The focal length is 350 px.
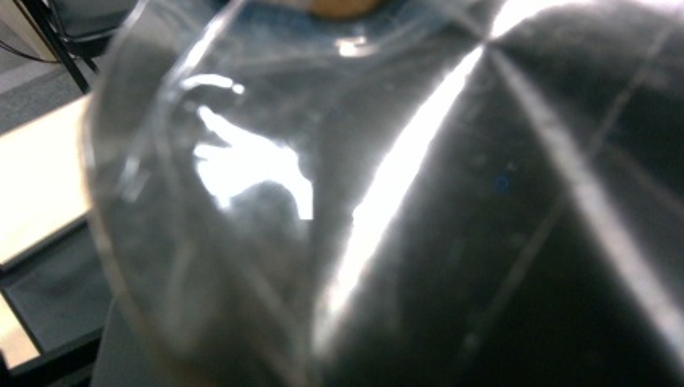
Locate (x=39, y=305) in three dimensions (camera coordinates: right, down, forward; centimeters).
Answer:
(-20.3, 7.5, 23.3)

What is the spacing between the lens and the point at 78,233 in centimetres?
26.2

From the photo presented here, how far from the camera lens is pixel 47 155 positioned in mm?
302

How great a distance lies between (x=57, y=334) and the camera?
224mm

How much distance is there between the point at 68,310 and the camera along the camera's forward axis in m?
0.233

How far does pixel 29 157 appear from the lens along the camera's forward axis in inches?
11.81

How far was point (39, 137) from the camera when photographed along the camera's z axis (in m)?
0.311

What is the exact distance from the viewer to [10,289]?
0.237 meters

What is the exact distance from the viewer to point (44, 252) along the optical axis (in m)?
0.253

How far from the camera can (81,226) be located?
0.873 ft
